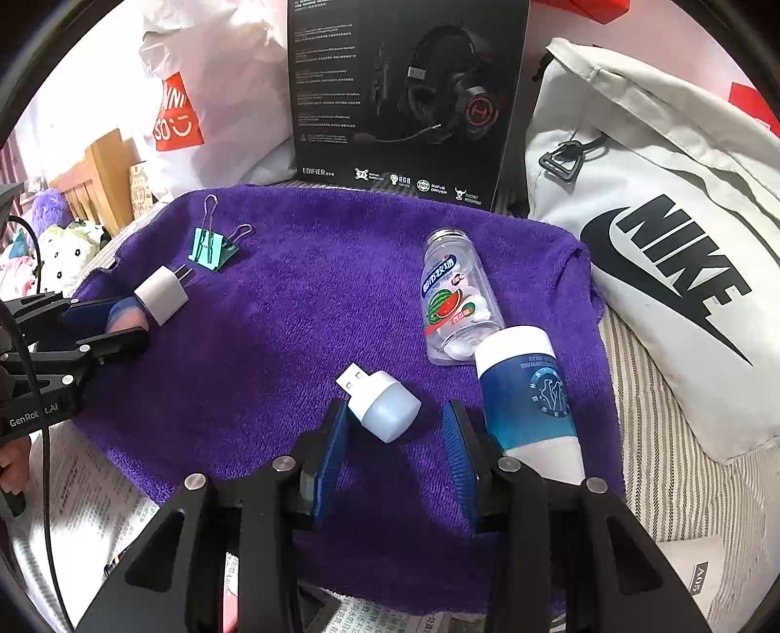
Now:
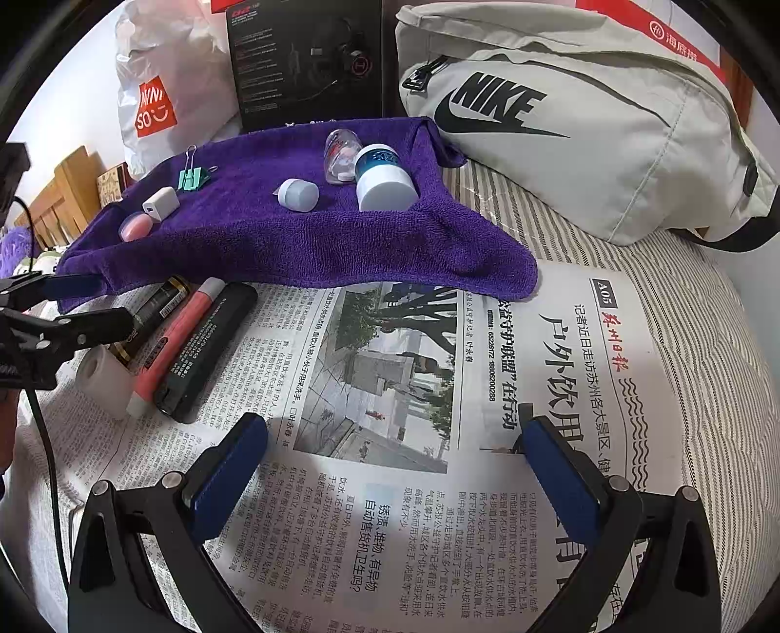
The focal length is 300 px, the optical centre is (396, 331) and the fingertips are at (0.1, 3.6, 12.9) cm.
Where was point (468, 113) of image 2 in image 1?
[638, 258]
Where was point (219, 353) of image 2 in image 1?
out of view
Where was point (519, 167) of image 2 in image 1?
[683, 371]
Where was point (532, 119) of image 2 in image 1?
[723, 317]
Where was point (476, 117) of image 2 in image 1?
[648, 270]
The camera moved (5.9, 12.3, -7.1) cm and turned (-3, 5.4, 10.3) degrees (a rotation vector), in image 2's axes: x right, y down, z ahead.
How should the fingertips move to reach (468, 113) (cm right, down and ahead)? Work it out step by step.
Match in image 1: (638, 258)
Lens distortion: too large to triangulate
Depth by eye ≈ 21.8 cm
Right of the camera ≈ 6.7 cm
Down from the camera ≈ -20.2 cm
Offset = (right, down, depth) - fingertips = (6.7, -20.2, 21.8) - (0.1, 3.6, 12.9) = (6.6, -23.8, 8.9) cm
Is that point where the fingertips would close? no
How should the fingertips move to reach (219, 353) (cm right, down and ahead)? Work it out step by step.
Match in image 1: out of view, so can't triangulate
Depth by eye ≈ 12.6 cm
Right of the camera ≈ -8.5 cm
Down from the camera ≈ 1.1 cm
Offset = (right, down, depth) - fingertips = (-8.5, 1.1, 12.6) - (0.1, 3.6, 12.9) = (-8.6, -2.5, -0.3) cm
Is that point where the fingertips would close? no
